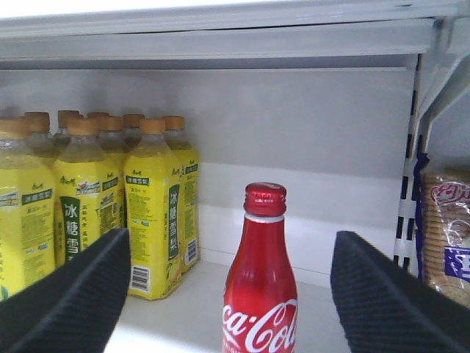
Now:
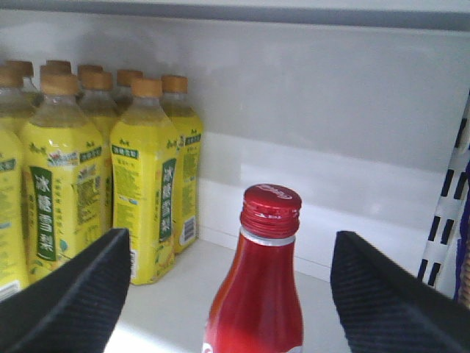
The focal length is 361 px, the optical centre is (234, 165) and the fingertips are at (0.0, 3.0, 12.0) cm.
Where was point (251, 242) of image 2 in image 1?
[253, 222]
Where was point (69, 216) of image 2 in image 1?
[93, 238]
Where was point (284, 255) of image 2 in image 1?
[277, 230]
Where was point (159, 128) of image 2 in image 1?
[165, 158]
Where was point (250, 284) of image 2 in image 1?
[254, 254]
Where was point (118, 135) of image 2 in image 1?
[131, 167]
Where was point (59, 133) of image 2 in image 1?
[85, 166]
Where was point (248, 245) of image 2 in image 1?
[251, 225]
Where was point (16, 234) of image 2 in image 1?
[50, 254]
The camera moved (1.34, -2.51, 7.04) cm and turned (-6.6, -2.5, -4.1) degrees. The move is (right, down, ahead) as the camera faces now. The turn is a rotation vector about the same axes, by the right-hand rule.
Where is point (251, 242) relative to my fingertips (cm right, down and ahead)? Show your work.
Same point in image 1: (253, 222)
Lens distortion: small
Corrected for the turn = (253, 222) rotated by (6.6, 2.5, 4.1) degrees = (266, 182)
Parallax in y = 182 - 242 = -60 px
Pixels from centre = 182 - 165 = 17 px
Depth = (focal length * move down - pixels from centre * move ahead) / parallax = (361 * (-2.51) - 17 * 7.04) / (-60) = (-906.11 - 119.68) / (-60) = -1025.79 / (-60) = 17.1 cm
Right of the camera = (x - centre x) * depth / focal length = (251 - 234) * 17.1 / 361 = 0.8 cm
Down from the camera = (y - centre y) * depth / focal length = (242 - 165) * 17.1 / 361 = 3.6 cm
From the fingertips = (right, down, depth) - fingertips = (0.8, 3.6, 17.1) - (0.0, 3.0, 12.0) = (0.8, 0.6, 5.1) cm
Between the fingers? no
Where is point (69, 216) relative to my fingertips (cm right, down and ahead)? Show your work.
Same point in image 1: (93, 238)
Lens distortion: small
Corrected for the turn = (93, 238) rotated by (6.6, 2.5, 4.1) degrees = (110, 185)
Parallax in x = 110 - 69 = 41 px
Pixels from centre = 110 - 234 = -124 px
Depth = (focal length * move right - pixels from centre * move ahead) / parallax = (361 * 1.34 - (-124) * 7.04) / 41 = (483.74 - (-872.96)) / 41 = 1356.7 / 41 = 33.1 cm
Right of the camera ~ -15.0 cm
Down from the camera ~ 4.6 cm
From the fingertips = (right, down, depth) - fingertips = (-15.0, 4.6, 33.1) - (0.0, 3.0, 12.0) = (-15.0, 1.6, 21.1) cm
Between the fingers? no
